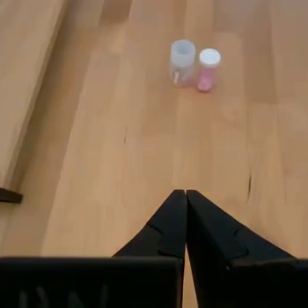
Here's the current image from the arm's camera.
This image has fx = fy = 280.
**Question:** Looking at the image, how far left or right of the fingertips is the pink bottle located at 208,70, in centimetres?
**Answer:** Approximately 5.1 centimetres right.

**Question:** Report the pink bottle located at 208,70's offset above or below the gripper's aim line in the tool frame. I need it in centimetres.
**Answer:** 3.8 centimetres up.

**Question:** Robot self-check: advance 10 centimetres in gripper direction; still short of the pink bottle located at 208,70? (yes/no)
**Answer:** yes

